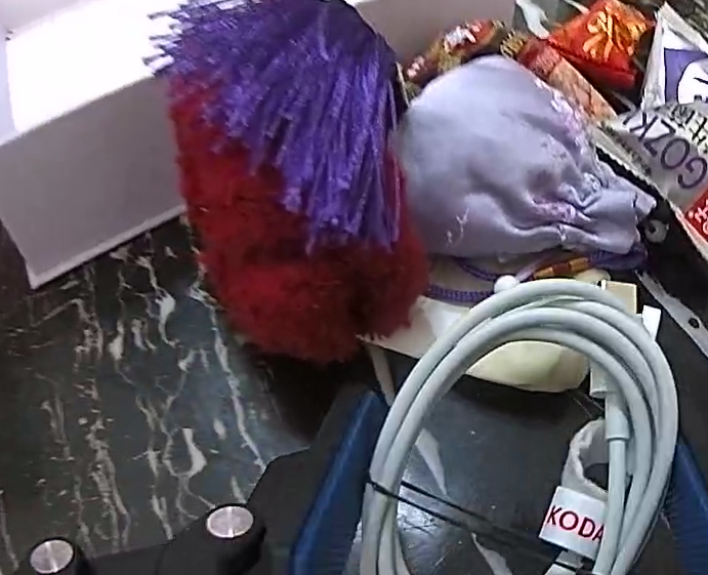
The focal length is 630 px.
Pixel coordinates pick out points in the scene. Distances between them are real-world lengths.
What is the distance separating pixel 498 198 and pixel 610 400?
0.247 ft

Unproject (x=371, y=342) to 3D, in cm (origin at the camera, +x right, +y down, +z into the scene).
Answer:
(0.5, 1.6, 18.8)

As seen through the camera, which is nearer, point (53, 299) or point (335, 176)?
point (335, 176)

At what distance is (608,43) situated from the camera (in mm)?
243

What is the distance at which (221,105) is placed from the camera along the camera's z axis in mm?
135

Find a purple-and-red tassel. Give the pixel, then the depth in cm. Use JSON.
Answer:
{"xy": [296, 159], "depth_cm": 13.4}

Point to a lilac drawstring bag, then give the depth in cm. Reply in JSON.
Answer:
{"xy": [511, 169], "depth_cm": 15.8}

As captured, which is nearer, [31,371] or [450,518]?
[450,518]

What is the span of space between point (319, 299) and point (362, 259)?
14 mm

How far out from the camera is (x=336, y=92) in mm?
137

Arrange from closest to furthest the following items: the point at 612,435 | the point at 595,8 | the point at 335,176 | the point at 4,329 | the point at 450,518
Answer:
the point at 612,435 < the point at 335,176 < the point at 450,518 < the point at 4,329 < the point at 595,8

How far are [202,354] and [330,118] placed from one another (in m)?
0.09

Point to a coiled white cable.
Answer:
(527, 487)

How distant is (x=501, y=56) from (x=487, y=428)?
11.2cm

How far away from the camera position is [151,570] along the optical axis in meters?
0.08

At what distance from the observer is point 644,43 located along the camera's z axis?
0.795ft

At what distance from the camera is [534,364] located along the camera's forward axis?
0.16m

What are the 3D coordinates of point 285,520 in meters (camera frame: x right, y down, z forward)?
(-0.011, 0.033, 0.087)

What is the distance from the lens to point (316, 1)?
0.485 feet

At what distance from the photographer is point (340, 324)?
0.16m
